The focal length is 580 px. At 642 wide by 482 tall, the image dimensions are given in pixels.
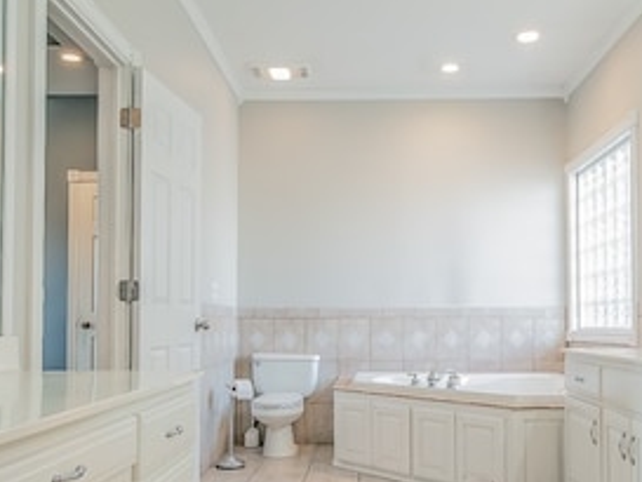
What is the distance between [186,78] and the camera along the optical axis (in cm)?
347

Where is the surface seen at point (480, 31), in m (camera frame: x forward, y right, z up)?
(3.68, 0.98, 1.21)

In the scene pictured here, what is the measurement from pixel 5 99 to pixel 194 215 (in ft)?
4.77

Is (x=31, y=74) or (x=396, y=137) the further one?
(x=396, y=137)

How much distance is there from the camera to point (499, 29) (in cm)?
365

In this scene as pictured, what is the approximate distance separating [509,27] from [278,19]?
4.46 ft

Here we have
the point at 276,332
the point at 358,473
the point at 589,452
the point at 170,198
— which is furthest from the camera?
the point at 276,332

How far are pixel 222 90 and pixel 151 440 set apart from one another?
3.31m

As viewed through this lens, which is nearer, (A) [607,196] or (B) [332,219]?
(A) [607,196]

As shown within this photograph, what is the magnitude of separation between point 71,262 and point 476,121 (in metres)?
3.08

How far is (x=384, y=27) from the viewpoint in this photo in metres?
3.69

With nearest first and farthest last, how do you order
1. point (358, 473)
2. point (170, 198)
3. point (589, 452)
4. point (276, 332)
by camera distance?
point (589, 452) < point (170, 198) < point (358, 473) < point (276, 332)

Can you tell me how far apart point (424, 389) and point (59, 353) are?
2.47 metres

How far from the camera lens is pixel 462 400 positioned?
10.2 ft

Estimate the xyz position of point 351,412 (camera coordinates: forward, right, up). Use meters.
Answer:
(3.60, 0.21, -1.13)

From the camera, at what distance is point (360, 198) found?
4.53 m

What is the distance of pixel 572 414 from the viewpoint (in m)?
2.64

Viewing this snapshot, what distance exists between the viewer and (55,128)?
4163 millimetres

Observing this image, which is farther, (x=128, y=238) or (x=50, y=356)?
(x=50, y=356)

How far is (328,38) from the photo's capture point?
3879 mm

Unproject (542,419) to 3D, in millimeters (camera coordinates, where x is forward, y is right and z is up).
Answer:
(2848, 1163, -944)

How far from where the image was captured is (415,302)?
14.2 ft

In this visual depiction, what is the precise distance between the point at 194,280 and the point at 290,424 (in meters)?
1.46
